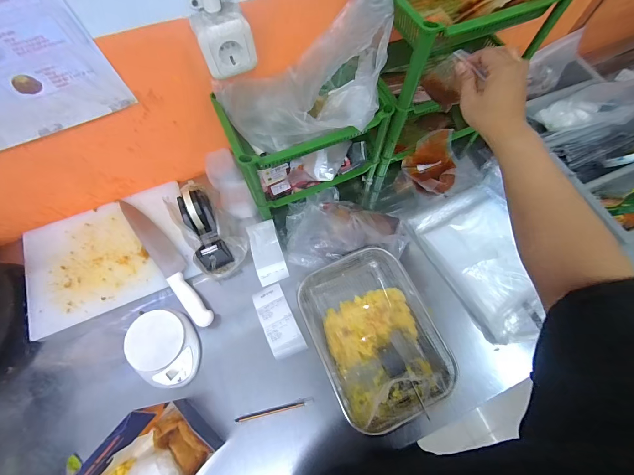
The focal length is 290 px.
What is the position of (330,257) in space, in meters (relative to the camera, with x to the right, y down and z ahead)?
(0.028, 0.042, 0.605)

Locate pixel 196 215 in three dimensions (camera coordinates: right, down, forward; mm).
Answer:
(-240, -44, 580)

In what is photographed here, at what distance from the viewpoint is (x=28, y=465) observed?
50.8 cm

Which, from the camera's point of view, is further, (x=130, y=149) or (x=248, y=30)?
(x=130, y=149)

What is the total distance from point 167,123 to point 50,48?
0.632 feet

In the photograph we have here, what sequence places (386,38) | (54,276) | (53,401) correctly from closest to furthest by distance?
(386,38) → (53,401) → (54,276)

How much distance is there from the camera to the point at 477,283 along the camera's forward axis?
0.590 m

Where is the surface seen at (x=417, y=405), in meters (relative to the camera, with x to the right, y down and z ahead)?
(0.166, 0.278, 0.483)

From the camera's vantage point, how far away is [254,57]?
1.574ft

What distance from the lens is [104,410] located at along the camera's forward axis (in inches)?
21.14

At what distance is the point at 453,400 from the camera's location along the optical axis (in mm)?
538

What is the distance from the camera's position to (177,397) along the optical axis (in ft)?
1.760

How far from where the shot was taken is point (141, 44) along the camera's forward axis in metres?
0.445

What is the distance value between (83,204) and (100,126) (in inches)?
9.72

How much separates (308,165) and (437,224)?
317mm

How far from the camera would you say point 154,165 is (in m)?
0.648

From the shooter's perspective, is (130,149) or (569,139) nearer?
(130,149)

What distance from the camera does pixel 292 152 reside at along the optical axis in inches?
20.23

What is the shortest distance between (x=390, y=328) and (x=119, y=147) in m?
0.630

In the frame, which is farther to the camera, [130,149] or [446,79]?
[130,149]

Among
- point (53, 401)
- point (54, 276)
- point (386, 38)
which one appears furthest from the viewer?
point (54, 276)

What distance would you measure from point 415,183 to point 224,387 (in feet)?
1.996

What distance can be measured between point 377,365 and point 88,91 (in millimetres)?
680
